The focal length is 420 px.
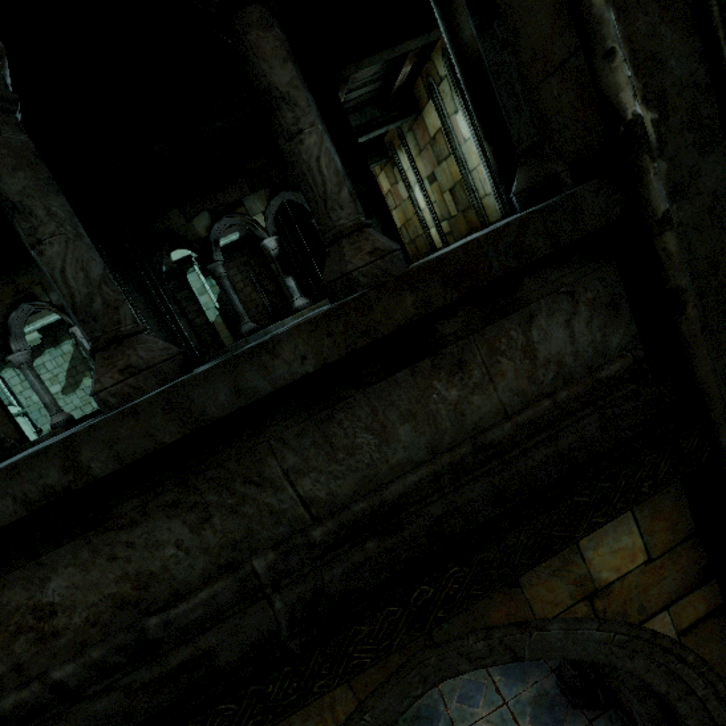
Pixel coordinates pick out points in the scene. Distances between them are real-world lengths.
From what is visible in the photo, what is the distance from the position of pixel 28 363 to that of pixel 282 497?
6.94 metres

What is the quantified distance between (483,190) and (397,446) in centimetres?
944

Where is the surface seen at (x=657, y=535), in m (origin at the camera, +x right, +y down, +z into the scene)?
(1.35, 0.79, 1.89)

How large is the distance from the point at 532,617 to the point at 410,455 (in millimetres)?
968

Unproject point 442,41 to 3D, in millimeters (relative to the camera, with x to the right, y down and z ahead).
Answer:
(1606, -6398, 8607)

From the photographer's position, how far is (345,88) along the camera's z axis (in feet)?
27.1

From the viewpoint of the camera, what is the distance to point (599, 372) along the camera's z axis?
5.56ft

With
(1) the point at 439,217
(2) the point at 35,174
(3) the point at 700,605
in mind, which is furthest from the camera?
(1) the point at 439,217

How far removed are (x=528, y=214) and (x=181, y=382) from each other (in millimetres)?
1278

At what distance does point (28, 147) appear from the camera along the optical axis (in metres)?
1.50

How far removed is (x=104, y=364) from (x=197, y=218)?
19.3ft

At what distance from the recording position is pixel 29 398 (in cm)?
1682

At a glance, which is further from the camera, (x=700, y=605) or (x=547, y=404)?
(x=700, y=605)

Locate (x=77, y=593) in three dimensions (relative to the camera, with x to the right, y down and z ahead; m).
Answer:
(-0.97, 0.79, 1.46)

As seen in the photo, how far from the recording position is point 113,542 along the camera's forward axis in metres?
1.46

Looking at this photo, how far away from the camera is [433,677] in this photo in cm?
183

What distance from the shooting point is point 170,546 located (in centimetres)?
149

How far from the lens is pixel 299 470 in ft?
5.08

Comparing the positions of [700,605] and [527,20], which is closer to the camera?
[527,20]

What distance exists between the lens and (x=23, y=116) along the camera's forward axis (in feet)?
17.5

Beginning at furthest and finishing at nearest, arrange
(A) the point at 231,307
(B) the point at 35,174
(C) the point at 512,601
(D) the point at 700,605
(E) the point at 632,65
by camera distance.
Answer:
1. (A) the point at 231,307
2. (D) the point at 700,605
3. (C) the point at 512,601
4. (B) the point at 35,174
5. (E) the point at 632,65

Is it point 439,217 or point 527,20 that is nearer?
point 527,20

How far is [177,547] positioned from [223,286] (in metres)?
5.94
